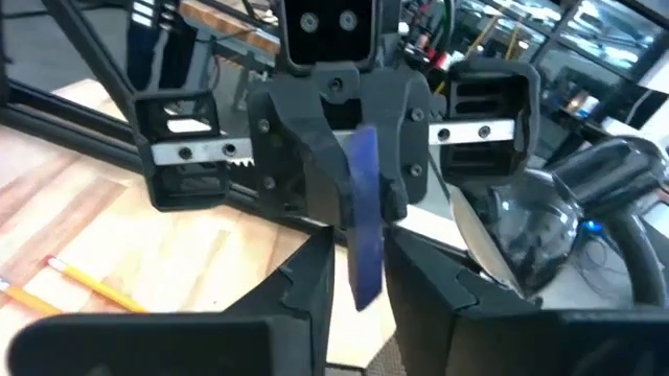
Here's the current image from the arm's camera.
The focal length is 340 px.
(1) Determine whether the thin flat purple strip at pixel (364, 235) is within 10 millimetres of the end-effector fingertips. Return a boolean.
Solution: false
